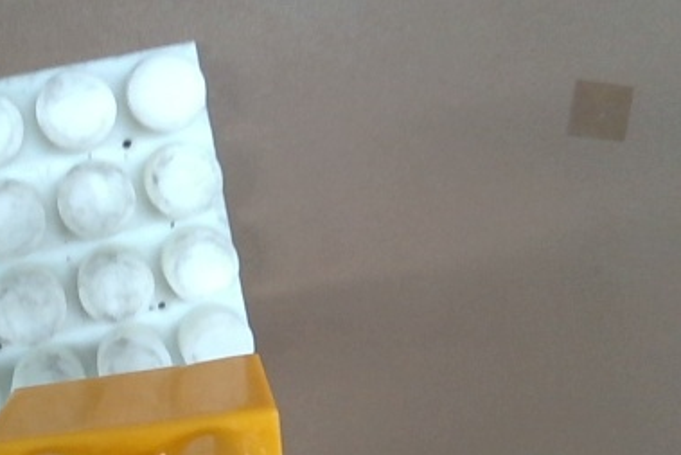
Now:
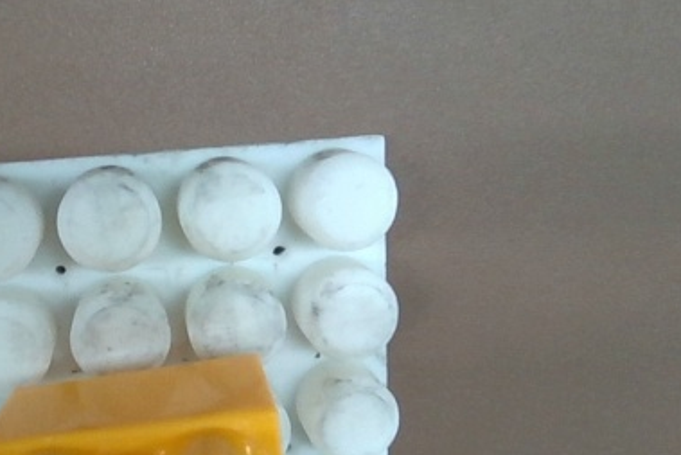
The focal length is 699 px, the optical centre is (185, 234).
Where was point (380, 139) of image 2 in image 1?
[191, 45]
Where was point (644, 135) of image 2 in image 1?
[402, 21]
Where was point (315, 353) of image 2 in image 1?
[167, 222]
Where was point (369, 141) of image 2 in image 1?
[183, 47]
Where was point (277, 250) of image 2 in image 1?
[125, 144]
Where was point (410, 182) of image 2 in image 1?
[220, 77]
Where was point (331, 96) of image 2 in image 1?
[149, 16]
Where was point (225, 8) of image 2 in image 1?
out of view
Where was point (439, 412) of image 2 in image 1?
[281, 263]
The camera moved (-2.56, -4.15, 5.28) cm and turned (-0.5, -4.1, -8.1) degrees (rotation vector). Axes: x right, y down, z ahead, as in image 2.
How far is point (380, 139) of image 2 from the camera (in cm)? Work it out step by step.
Same point in image 1: (191, 45)
Lens distortion: small
Without the rotation = (191, 45) rotated by (0.5, 4.1, 8.1) degrees = (268, 44)
Shift in x = 268 - 380 = -112 px
Pixels from centre = 268 - 185 = 83 px
Depth = (focal length × move right - pixels from centre × move ahead) / shift = (699 × (-2.56) - 83 × 5.28) / (-112) = (-1789.44 - 438.24) / (-112) = -2227.68 / (-112) = 19.9 cm
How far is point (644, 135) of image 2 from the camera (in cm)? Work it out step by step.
Same point in image 1: (402, 21)
Lens distortion: small
Without the rotation = (402, 21) rotated by (0.5, 4.1, 8.1) degrees = (488, 46)
Shift in x = 488 - 644 = -156 px
Pixels from centre = 488 - 185 = 303 px
Depth = (focal length × move right - pixels from centre × move ahead) / shift = (699 × (-2.56) - 303 × 5.28) / (-156) = (-1789.44 - 1599.84) / (-156) = -3389.28 / (-156) = 21.7 cm
